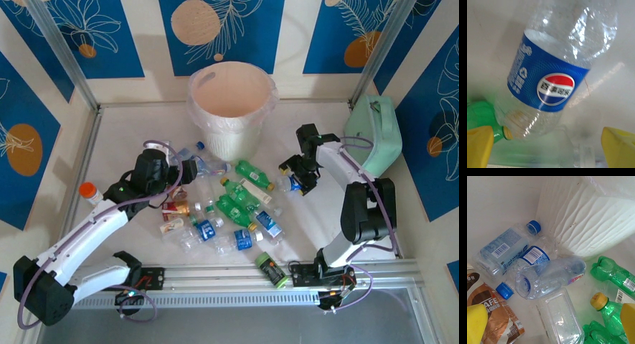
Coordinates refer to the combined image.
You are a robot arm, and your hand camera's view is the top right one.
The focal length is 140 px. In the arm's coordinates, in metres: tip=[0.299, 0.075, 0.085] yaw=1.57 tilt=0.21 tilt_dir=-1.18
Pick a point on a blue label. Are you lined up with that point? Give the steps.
Blue label: pixel (550, 80)
Where the gripper would land: (551, 116)
Gap right in the picture ≈ -0.002 m
Gap up in the picture ≈ 0.032 m
Picture right, in the arm's axes = (cos(yaw), sin(yaw)) = (cos(1.57), sin(1.57)) = (0.001, 1.000)
Picture up, in the arm's axes = (-sin(yaw), cos(yaw)) = (-1.000, 0.001)
Move = gap right × picture right + gap up × picture up = -0.002 × (0.001, 1.000) + 0.032 × (-1.000, 0.001) = (-0.032, -0.002) m
Target = tip + move = (0.299, 0.075) + (-0.032, -0.002) = (0.267, 0.073) m
Distance to move = √((-0.032)² + (-0.002)²) = 0.032 m
Lined up (within 0.02 m)? 0.032 ≥ 0.02, so no
